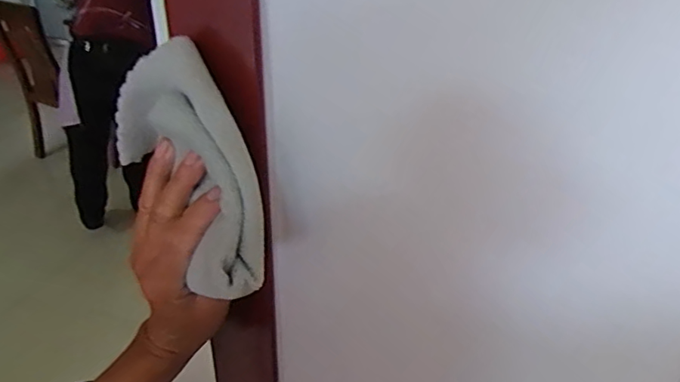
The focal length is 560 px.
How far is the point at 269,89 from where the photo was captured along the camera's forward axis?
0.339m

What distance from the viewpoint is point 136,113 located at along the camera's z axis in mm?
356

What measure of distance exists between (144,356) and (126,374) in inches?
0.73

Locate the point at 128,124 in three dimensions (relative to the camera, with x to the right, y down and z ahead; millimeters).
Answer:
(-138, -43, 364)

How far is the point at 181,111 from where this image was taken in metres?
0.325

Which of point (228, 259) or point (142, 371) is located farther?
point (142, 371)

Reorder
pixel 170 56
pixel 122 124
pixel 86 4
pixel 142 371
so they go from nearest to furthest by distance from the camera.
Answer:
pixel 170 56, pixel 122 124, pixel 142 371, pixel 86 4

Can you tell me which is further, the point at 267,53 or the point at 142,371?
the point at 142,371

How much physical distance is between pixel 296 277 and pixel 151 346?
117 mm

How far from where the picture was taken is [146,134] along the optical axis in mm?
373

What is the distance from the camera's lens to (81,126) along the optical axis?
91.84 inches

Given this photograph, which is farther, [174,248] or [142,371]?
[142,371]

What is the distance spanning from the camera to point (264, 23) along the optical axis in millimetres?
323

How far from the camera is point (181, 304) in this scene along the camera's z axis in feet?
1.233

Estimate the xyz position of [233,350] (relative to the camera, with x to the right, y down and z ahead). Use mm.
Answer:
(-110, 165, 573)

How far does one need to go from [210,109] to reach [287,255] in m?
0.124

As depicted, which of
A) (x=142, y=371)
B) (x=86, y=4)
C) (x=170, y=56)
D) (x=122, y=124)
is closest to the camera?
(x=170, y=56)

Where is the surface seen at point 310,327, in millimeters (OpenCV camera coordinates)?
(-22, 103, 420)

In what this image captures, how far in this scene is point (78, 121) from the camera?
2.316 meters

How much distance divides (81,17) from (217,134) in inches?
89.04

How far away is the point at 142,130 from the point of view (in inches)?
14.52

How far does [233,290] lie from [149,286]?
0.078 meters

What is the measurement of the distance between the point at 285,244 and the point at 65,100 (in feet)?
7.051
